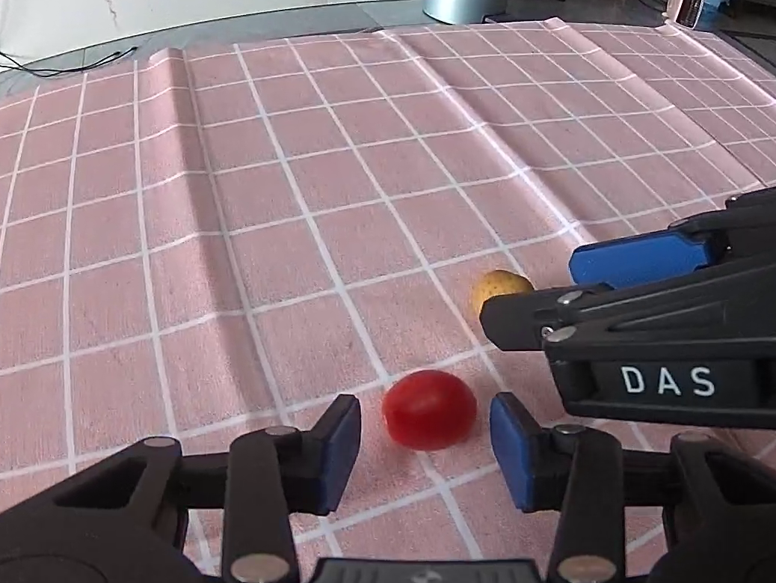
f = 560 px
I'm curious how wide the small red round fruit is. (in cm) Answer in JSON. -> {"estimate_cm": 3.0}
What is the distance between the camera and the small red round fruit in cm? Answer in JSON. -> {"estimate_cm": 17.2}
